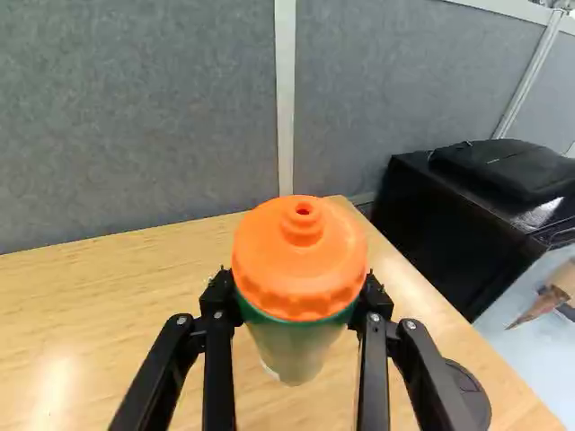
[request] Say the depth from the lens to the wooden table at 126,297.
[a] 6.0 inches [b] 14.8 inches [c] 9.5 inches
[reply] [b]
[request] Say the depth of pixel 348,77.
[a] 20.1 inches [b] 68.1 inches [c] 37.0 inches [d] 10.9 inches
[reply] [a]
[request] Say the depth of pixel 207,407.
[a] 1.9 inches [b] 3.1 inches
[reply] [b]
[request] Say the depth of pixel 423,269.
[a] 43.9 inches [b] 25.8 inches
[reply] [b]
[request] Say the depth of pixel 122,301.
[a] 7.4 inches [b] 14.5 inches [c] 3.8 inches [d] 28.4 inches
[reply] [b]
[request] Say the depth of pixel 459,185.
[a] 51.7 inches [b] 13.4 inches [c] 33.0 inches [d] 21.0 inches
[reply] [d]
